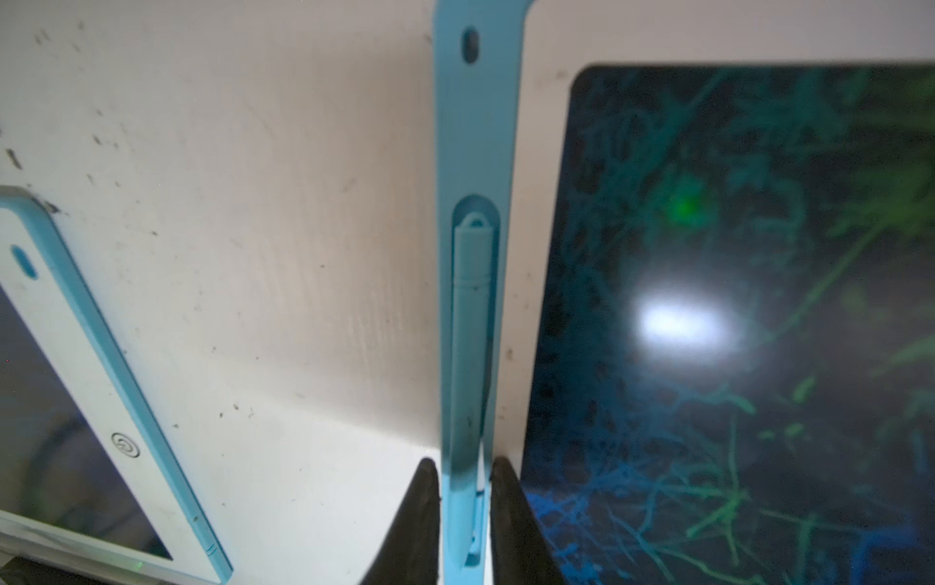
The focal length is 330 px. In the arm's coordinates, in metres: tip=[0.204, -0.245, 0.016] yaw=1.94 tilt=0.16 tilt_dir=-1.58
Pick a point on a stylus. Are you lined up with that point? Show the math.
Stylus: pixel (468, 355)
Where the gripper would land: (467, 469)
Gap right in the image ~ 0.001 m
Gap up in the image ~ 0.037 m
Image right, in the arm's axes = (cos(yaw), sin(yaw)) = (cos(1.94), sin(1.94)) = (-0.361, 0.933)
Image up, in the arm's axes = (-sin(yaw), cos(yaw)) = (-0.933, -0.361)
Move = gap right * image right + gap up * image up = 0.001 * (-0.361, 0.933) + 0.037 * (-0.933, -0.361) = (-0.035, -0.012) m
Goal = tip + move = (0.204, -0.245) + (-0.035, -0.012) = (0.169, -0.257) m
Distance to move = sqrt((-0.035)**2 + (-0.012)**2) = 0.037 m
Lined up (within 0.02 m)? 0.037 >= 0.02, so no
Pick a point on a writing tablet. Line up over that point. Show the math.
Writing tablet: pixel (478, 127)
Where the gripper would land: (467, 469)
Gap right in the image ~ 0.002 m
Gap up in the image ~ 0.086 m
Image right, in the arm's axes = (cos(yaw), sin(yaw)) = (cos(1.94), sin(1.94)) = (-0.361, 0.933)
Image up, in the arm's axes = (-sin(yaw), cos(yaw)) = (-0.933, -0.361)
Move = gap right * image right + gap up * image up = 0.002 * (-0.361, 0.933) + 0.086 * (-0.933, -0.361) = (-0.081, -0.029) m
Goal = tip + move = (0.204, -0.245) + (-0.081, -0.029) = (0.123, -0.274) m
Distance to move = sqrt((-0.081)**2 + (-0.029)**2) = 0.086 m
Lined up before moving (within 0.02 m)? 0.086 >= 0.02, so no
